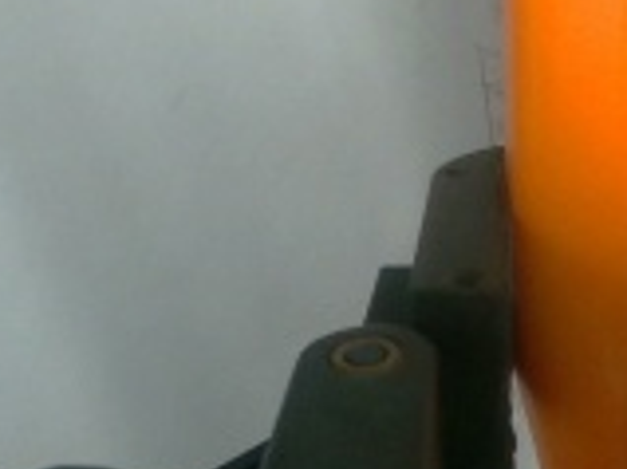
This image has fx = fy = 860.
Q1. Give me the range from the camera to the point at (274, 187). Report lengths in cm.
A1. The camera is 17.9 centimeters from the point at (274, 187).

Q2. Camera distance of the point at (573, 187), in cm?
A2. I'd estimate 8.3 centimeters.

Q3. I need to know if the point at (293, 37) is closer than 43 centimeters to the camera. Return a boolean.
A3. True

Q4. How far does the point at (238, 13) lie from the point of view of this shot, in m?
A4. It's about 0.179 meters away.

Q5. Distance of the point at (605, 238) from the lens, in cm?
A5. Approximately 8.3 centimeters.

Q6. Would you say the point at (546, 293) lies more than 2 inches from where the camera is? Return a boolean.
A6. True

